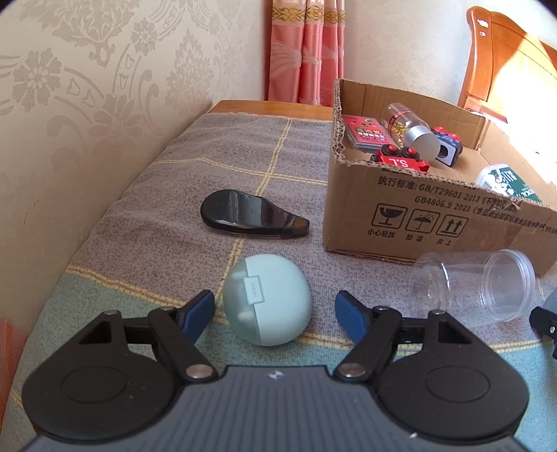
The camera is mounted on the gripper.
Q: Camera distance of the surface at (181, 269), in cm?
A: 18.0 centimeters
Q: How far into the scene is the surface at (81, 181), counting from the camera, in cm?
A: 18.3 centimeters
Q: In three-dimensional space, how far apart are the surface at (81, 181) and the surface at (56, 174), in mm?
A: 33 millimeters
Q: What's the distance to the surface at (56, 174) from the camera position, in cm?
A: 15.1 centimeters
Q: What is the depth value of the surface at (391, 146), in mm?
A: 207 millimeters
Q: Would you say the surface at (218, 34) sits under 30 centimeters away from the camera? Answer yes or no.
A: no
